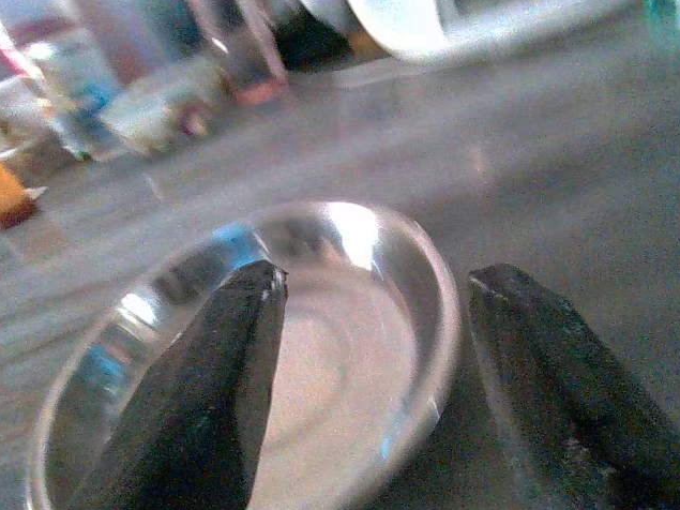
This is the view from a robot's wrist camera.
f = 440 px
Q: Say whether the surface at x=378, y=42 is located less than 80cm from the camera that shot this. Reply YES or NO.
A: YES
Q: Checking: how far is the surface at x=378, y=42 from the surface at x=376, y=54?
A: 3.2cm
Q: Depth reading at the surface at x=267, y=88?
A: 44.3cm
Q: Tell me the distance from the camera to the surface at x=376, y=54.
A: 39.0cm
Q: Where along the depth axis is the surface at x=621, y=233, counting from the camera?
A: 15.4cm
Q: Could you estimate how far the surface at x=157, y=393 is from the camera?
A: 6.1cm
